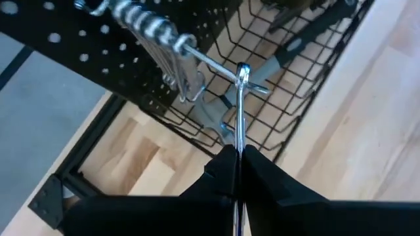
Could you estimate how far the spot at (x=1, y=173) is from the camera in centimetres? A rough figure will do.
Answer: approximately 119cm
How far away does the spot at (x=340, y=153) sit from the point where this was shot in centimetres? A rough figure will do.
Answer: approximately 32cm
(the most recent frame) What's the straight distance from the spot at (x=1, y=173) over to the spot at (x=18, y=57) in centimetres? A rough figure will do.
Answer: approximately 70cm
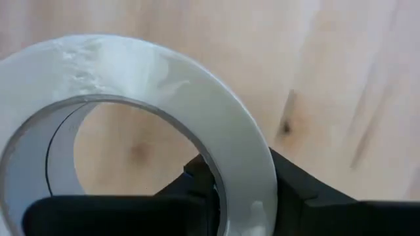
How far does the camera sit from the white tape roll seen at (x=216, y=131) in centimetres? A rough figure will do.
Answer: approximately 7cm
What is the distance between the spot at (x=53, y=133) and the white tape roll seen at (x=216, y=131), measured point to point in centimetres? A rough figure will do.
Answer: approximately 7cm
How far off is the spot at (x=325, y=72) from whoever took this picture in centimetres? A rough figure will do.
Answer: approximately 14cm
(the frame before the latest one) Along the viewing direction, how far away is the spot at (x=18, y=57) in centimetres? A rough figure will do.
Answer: approximately 130cm
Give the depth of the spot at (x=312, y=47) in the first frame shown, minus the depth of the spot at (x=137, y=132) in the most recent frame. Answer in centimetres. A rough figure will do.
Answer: 19cm
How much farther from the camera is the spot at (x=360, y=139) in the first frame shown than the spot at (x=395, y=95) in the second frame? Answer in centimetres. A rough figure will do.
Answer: 20cm
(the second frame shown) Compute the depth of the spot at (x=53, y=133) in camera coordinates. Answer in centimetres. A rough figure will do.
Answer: approximately 9cm
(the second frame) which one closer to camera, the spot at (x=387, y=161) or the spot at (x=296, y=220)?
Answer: the spot at (x=296, y=220)
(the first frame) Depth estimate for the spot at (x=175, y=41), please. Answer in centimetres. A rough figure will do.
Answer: approximately 14cm
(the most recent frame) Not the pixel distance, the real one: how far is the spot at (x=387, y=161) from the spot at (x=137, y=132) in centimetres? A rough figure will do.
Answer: approximately 17cm
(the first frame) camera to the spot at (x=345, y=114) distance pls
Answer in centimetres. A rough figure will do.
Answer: approximately 33cm
